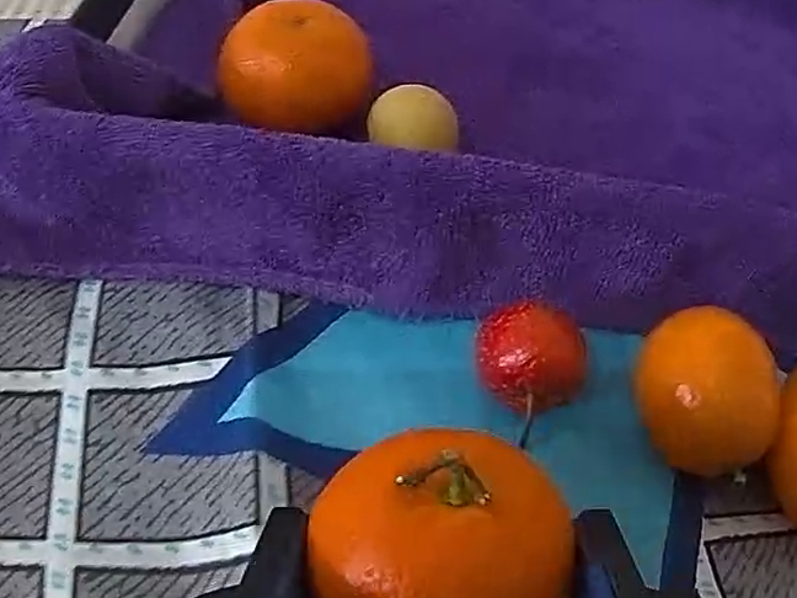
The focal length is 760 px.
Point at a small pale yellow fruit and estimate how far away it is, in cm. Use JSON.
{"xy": [411, 119], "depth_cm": 18.0}
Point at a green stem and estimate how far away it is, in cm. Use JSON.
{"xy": [461, 487], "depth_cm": 10.2}
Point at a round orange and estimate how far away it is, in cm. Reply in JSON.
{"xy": [294, 64], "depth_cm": 17.7}
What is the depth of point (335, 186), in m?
0.148
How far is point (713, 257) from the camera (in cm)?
16.3
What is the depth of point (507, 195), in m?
0.152
